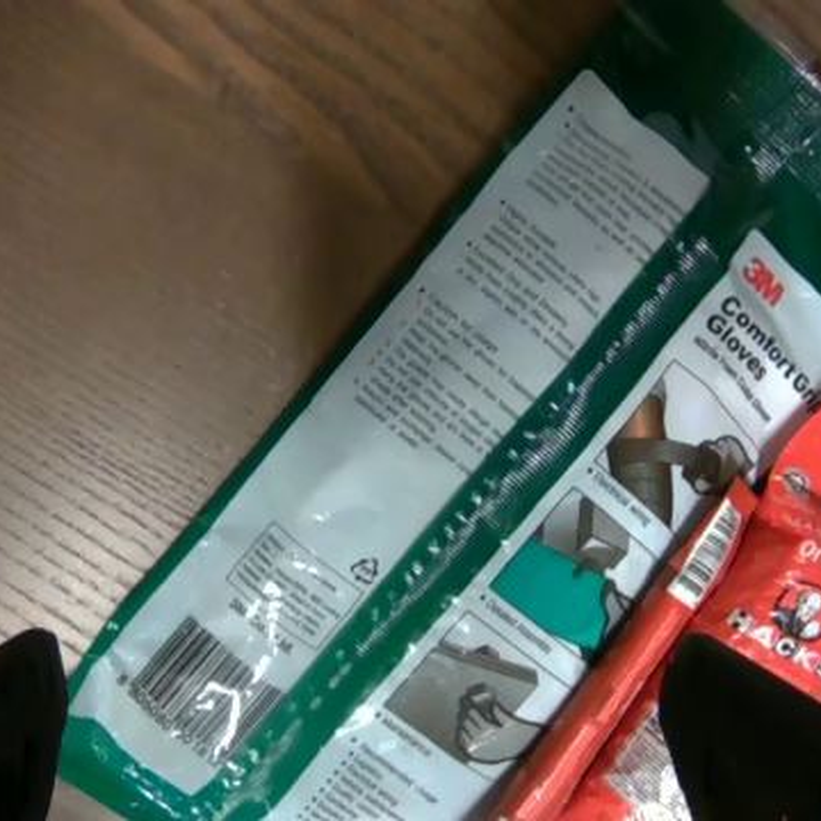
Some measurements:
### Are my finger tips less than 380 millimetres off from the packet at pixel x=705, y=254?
Yes

